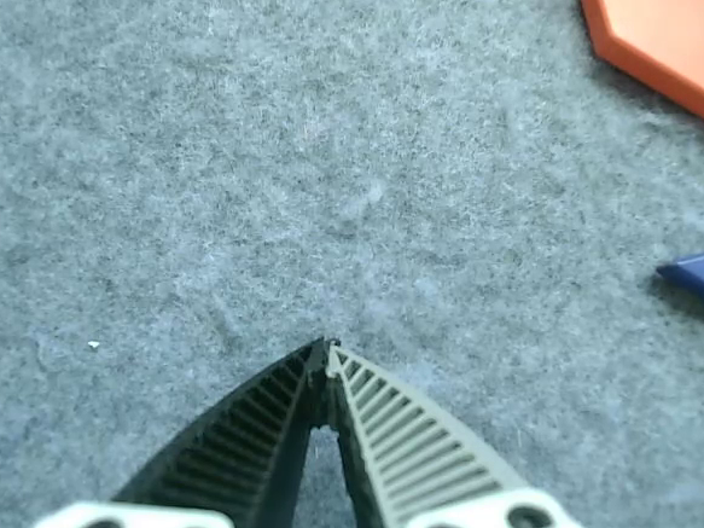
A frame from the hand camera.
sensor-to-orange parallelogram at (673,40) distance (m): 0.176
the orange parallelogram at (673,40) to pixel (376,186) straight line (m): 0.107
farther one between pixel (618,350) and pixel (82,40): pixel (82,40)
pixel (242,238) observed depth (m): 0.171
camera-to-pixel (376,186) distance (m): 0.176
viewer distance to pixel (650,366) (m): 0.159
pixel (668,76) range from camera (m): 0.173
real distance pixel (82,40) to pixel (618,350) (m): 0.200
